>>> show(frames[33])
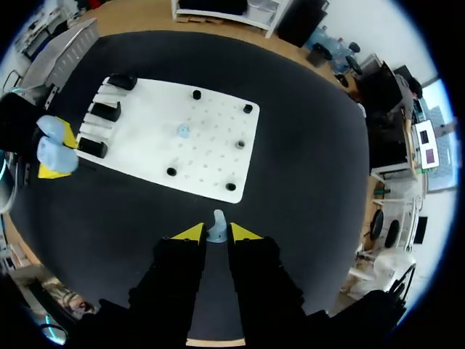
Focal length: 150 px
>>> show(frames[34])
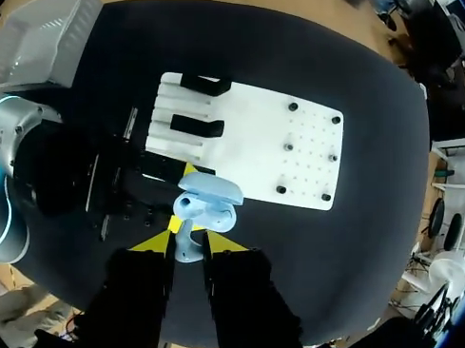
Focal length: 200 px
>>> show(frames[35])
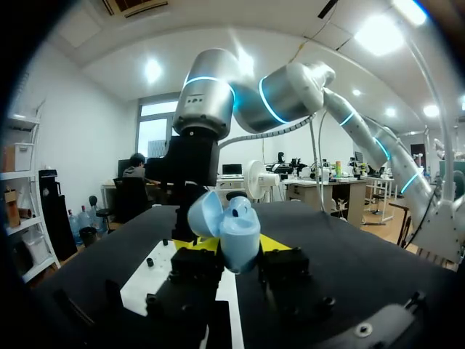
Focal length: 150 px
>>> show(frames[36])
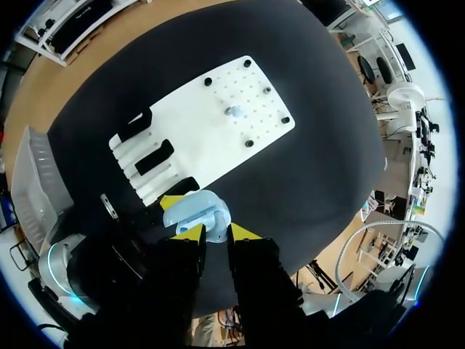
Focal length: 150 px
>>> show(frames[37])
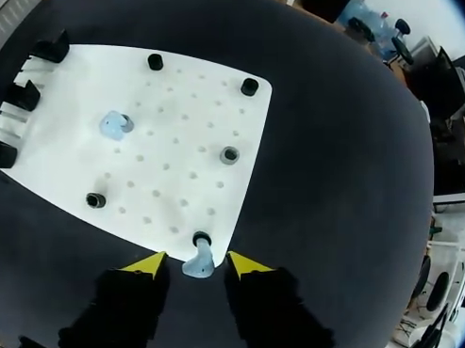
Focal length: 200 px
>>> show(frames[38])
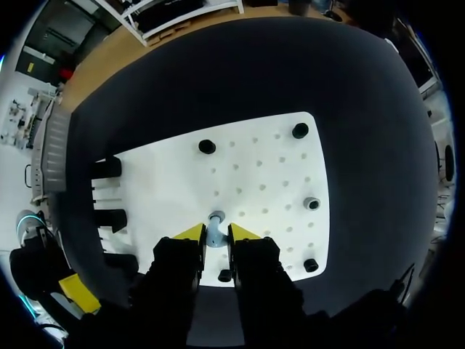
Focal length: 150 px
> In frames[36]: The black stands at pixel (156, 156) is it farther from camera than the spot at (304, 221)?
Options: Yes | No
No
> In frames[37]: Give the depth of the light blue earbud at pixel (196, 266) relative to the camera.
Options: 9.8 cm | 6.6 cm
9.8 cm
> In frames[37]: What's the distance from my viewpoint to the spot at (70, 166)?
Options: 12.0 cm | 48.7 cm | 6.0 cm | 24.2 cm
12.0 cm
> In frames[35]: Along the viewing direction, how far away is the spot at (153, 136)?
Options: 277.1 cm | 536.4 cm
277.1 cm
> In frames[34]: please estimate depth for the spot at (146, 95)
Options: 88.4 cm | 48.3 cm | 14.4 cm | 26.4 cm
26.4 cm
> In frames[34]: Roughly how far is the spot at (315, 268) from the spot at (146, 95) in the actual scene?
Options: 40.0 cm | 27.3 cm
40.0 cm
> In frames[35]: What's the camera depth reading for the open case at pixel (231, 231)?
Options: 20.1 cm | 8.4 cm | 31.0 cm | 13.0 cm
8.4 cm
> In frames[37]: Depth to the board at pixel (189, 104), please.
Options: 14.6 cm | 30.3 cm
14.6 cm
